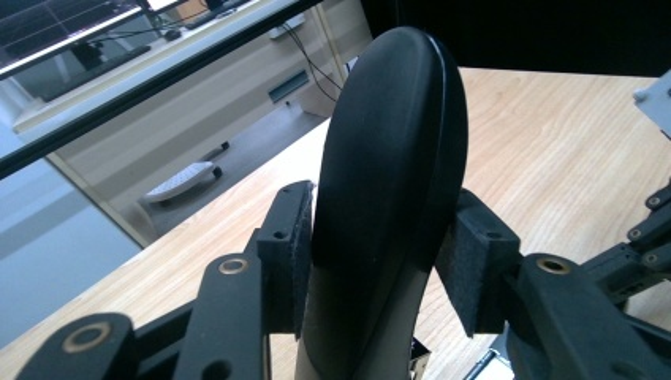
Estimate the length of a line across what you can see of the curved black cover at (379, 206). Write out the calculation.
Real span: about 3.6 cm
Endpoints: (318, 196), (452, 219)
Span in pixels = sqrt((452 - 318)^2 + (219 - 196)^2) = 136 px
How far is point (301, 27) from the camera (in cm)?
148.6
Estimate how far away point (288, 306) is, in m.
0.078
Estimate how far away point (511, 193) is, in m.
0.336
